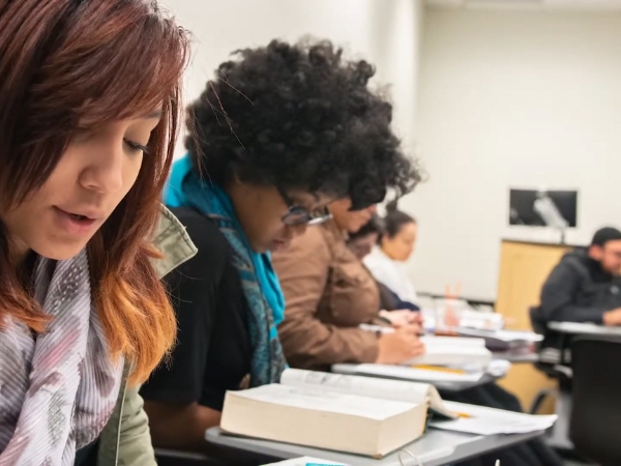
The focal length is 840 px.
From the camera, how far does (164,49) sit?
934 mm

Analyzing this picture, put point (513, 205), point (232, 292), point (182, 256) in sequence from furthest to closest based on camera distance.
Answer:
point (513, 205)
point (232, 292)
point (182, 256)

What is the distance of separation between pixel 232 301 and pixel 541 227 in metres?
5.50

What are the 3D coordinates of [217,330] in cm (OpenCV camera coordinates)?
(-20, 21, 180)

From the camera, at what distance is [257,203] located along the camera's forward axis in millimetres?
1918

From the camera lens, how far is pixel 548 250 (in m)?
5.82

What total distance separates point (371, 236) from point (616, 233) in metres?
2.46

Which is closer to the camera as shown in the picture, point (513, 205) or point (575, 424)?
point (575, 424)

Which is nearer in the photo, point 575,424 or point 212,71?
point 212,71

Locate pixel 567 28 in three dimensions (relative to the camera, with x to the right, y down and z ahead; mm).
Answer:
(2306, -1835, 7628)

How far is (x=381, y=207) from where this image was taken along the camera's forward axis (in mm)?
5292

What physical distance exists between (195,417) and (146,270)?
52 cm

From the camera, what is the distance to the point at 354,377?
176 centimetres

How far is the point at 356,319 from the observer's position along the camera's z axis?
8.75 feet

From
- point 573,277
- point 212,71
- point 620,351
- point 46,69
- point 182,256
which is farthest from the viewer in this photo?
point 573,277

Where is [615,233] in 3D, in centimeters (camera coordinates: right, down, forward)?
(194, 0, 542)

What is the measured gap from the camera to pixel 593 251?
547cm

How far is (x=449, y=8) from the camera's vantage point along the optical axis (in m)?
7.75

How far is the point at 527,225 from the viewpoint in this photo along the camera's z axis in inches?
261

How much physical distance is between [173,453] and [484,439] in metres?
0.62

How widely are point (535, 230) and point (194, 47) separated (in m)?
6.66

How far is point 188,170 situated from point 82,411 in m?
0.86
